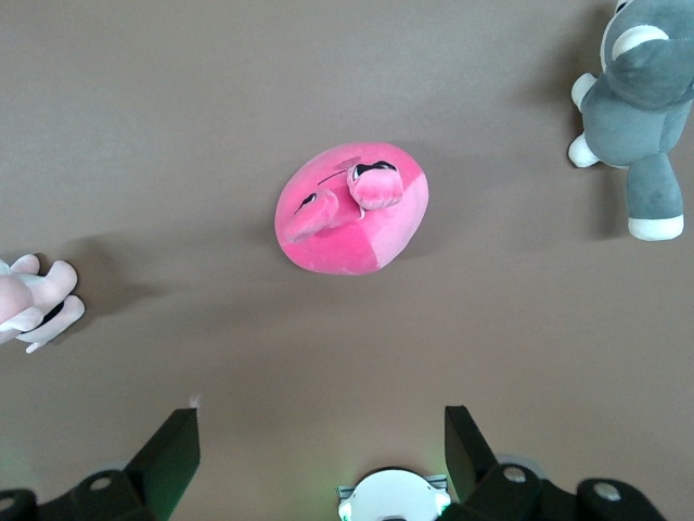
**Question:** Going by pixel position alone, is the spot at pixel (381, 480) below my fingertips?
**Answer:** Yes.

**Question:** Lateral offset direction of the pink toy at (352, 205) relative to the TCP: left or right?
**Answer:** right

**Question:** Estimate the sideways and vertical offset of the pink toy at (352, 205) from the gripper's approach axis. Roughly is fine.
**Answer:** It's 2 centimetres to the right and 9 centimetres up.

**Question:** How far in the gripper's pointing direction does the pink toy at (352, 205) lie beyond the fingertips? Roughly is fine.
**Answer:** 26 centimetres in the pointing direction.

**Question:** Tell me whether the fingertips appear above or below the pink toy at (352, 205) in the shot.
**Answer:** In the shot, the fingertips are below the pink toy at (352, 205).

